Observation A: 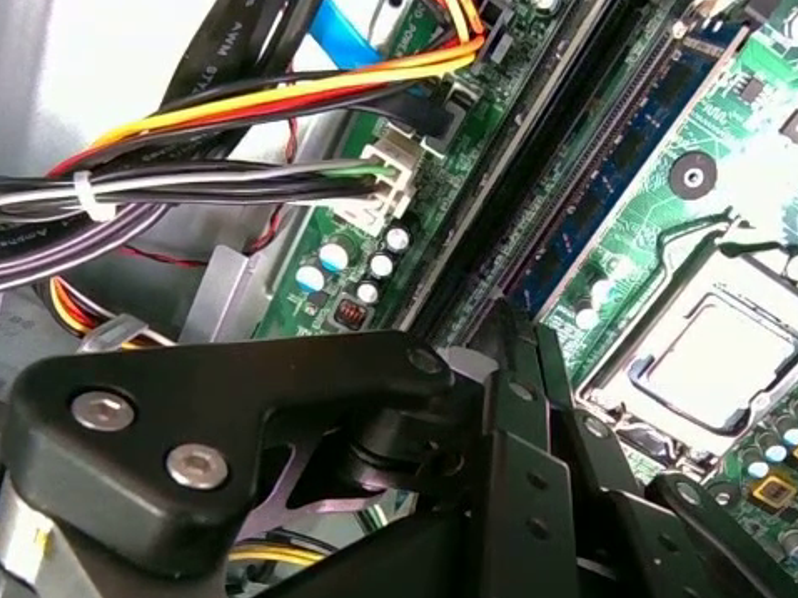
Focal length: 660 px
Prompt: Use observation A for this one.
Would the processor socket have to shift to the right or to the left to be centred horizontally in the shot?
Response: Left.

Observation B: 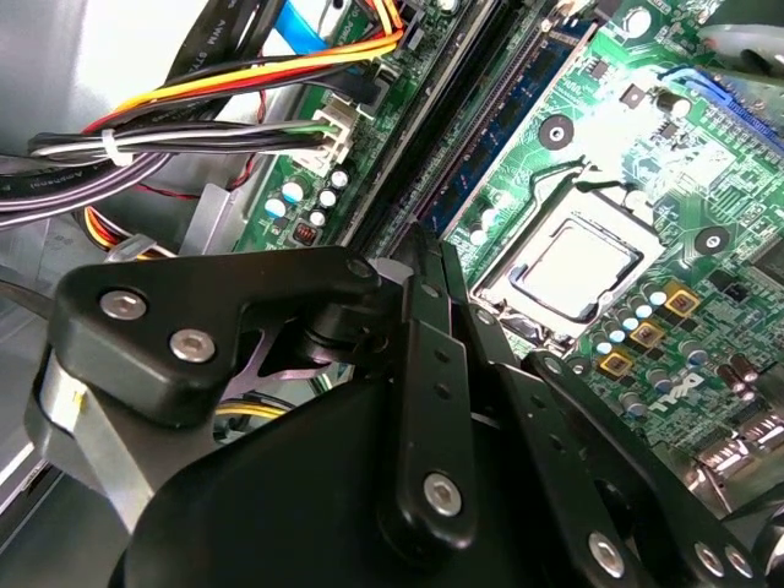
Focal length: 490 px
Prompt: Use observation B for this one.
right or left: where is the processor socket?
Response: Right.

